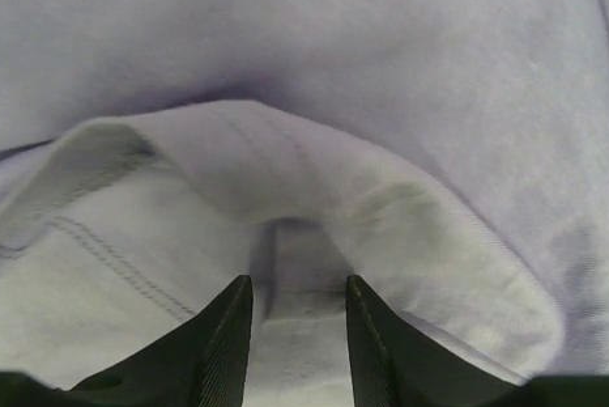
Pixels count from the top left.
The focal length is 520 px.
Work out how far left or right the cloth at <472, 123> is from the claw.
right 4.3 centimeters
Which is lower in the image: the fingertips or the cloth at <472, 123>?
the fingertips
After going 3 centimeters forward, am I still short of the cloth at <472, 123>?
no
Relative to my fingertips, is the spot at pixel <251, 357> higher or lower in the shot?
lower
